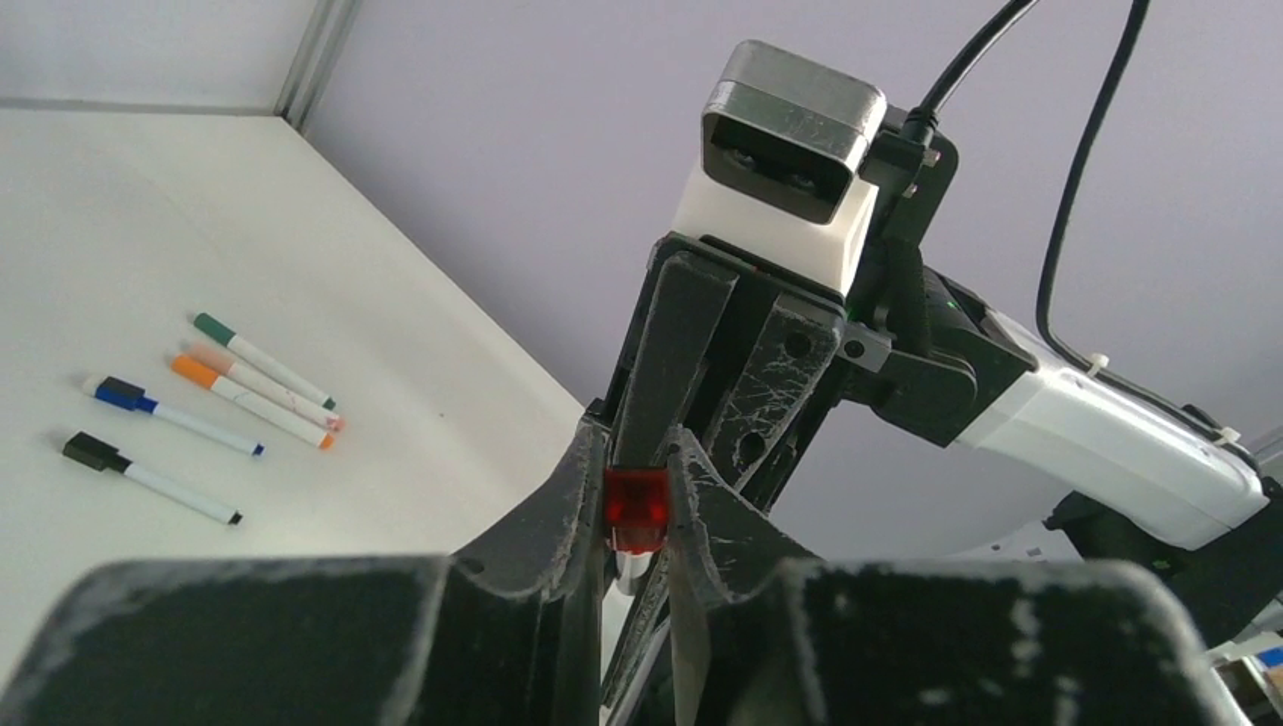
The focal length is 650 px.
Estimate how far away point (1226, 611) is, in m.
0.348
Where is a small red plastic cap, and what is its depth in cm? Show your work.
Location: (634, 484)
Edge pixels: (636, 469), (636, 552)
Span in the image = 552 - 469 = 83 px
True span ≈ 1.7 cm
Depth = focal length × true span / span in the image = 650 × 1.7 / 83 = 13.3 cm
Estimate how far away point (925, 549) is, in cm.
73.9
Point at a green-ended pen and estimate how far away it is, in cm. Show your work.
Location: (224, 336)
Edge pixels: (196, 316), (333, 408)
Span in the image = √((333 - 196)² + (408 - 316)²) = 165 px
True span ≈ 12.4 cm
Depth = focal length × true span / span in the image = 650 × 12.4 / 165 = 48.8 cm
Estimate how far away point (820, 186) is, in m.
0.172
